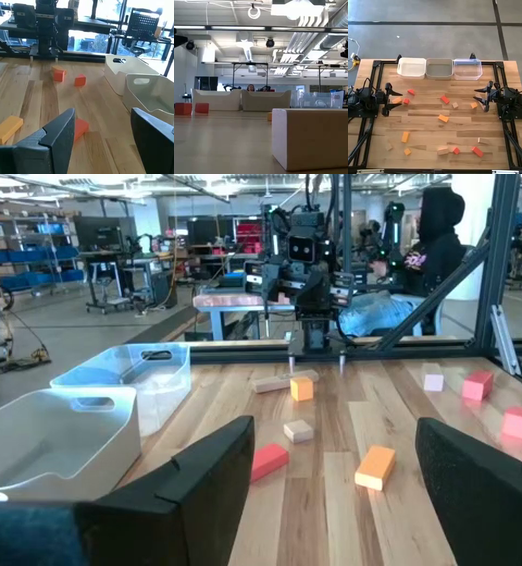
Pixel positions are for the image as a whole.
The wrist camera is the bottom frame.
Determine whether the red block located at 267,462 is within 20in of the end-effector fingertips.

yes

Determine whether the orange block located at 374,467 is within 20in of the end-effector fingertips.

yes

